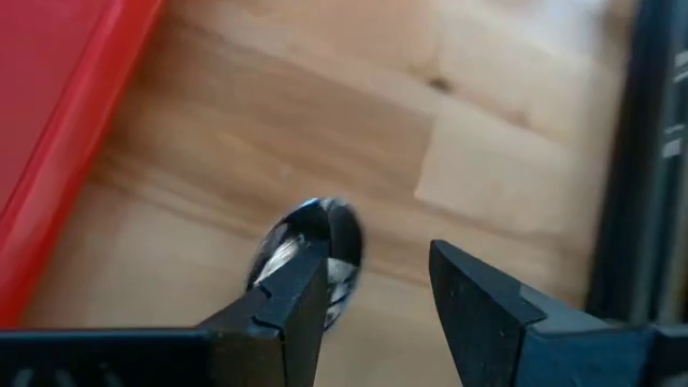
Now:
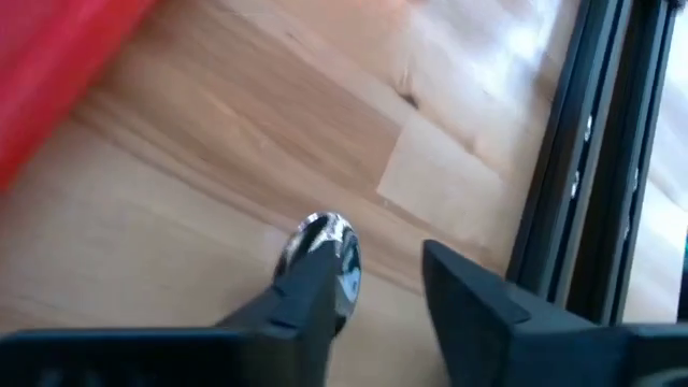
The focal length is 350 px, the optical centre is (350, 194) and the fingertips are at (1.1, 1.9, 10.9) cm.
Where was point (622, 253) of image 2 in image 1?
out of view
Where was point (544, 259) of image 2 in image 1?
[638, 238]
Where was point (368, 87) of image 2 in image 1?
[387, 83]
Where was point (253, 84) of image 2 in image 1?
[263, 111]
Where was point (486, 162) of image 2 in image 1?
[545, 135]
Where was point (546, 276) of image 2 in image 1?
[645, 259]
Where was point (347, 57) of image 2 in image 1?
[360, 57]
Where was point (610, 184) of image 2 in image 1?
out of view
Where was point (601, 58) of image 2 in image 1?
out of view
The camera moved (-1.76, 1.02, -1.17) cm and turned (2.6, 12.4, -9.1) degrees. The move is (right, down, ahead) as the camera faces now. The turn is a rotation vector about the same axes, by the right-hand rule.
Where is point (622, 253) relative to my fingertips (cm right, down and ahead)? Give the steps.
In image 1: out of view, so can't triangulate
Estimated depth ≈ 23.2 cm
Right of the camera ≈ 18.3 cm
Down from the camera ≈ 3.9 cm
Offset = (right, down, depth) - fingertips = (18.3, 3.9, 23.2) - (1.1, 1.9, 10.9) = (17.2, 2.0, 12.3) cm
If I closed now, would that point be between the fingertips? no
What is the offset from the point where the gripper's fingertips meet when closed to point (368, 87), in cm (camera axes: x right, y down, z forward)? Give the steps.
In image 1: (387, 83)
Lens distortion: small
Corrected for the turn = (387, 83) rotated by (-2.6, -12.4, 9.1) degrees = (327, 102)
Shift in x = 327 - 368 = -41 px
Pixels from centre = 327 - 350 = -23 px
Depth = (focal length × move right - pixels from centre × move ahead) / shift = (350 × (-1.76) - (-23) × (-1.17)) / (-41) = (-616 - 26.91) / (-41) = -642.91 / (-41) = 15.7 cm
Right of the camera = (x - centre x) × depth / focal length = (368 - 350) × 15.7 / 350 = 0.8 cm
Down from the camera = (y - centre y) × depth / focal length = (87 - 194) × 15.7 / 350 = -4.8 cm
Offset = (right, down, depth) - fingertips = (0.8, -4.8, 15.7) - (1.1, 1.9, 10.9) = (-0.3, -6.7, 4.8) cm
If I closed now, would that point be between the fingertips? no
